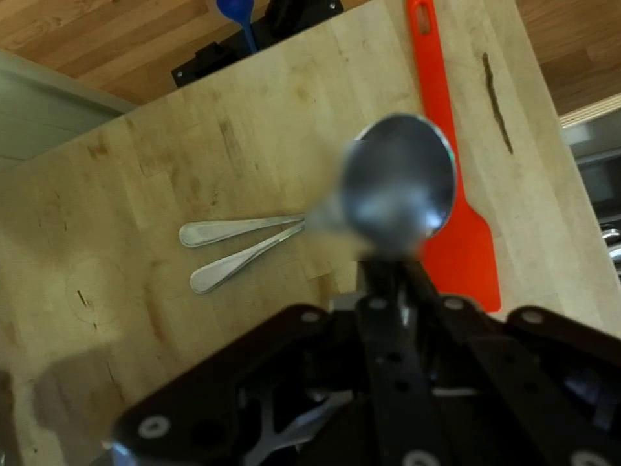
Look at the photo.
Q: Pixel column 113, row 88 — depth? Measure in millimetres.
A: 1428 mm
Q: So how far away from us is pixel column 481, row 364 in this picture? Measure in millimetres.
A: 96 mm
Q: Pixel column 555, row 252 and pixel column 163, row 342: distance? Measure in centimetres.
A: 34.9 cm
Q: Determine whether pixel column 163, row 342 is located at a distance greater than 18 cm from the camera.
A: yes
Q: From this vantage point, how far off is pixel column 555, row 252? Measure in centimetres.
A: 37.3 cm
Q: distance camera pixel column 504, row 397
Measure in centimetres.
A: 8.6 cm
